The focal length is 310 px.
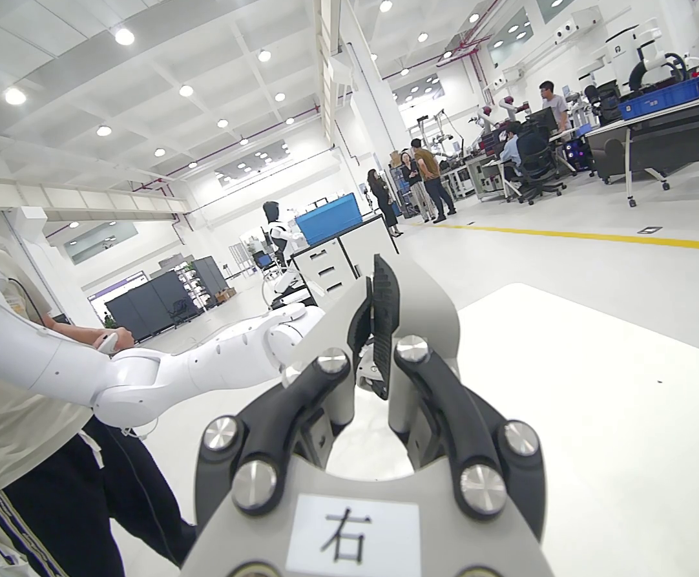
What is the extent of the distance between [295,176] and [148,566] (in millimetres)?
6031

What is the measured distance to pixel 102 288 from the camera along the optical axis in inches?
232.40

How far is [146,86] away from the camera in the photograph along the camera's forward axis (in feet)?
12.374

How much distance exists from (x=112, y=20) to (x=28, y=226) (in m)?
3.184

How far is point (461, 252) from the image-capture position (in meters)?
3.664

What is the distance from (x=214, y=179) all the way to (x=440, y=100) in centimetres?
494.9

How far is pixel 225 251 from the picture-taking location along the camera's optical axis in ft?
20.445

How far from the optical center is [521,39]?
5.328 meters

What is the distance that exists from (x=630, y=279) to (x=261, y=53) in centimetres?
505.6

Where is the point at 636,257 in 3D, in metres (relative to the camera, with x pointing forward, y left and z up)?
(1.812, -1.799, 0.193)

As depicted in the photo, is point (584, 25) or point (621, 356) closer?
point (621, 356)

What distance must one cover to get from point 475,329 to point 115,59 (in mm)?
4559

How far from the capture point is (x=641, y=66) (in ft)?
8.181

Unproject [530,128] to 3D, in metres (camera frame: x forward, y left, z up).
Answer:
(4.094, -2.541, 2.258)

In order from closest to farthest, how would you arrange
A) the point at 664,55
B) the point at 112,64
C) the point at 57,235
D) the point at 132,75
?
the point at 664,55 < the point at 112,64 < the point at 132,75 < the point at 57,235

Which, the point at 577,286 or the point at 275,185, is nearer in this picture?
the point at 577,286

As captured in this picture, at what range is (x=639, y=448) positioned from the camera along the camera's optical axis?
0.293m

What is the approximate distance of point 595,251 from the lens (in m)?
2.131

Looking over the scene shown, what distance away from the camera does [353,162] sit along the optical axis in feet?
20.399

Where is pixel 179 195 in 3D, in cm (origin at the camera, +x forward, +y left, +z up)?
(604.4, 345.0, 189.3)

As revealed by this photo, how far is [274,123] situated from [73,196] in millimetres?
3872

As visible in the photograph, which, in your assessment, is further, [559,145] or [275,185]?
[275,185]

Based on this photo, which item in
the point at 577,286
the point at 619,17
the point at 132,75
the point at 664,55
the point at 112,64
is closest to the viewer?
the point at 577,286
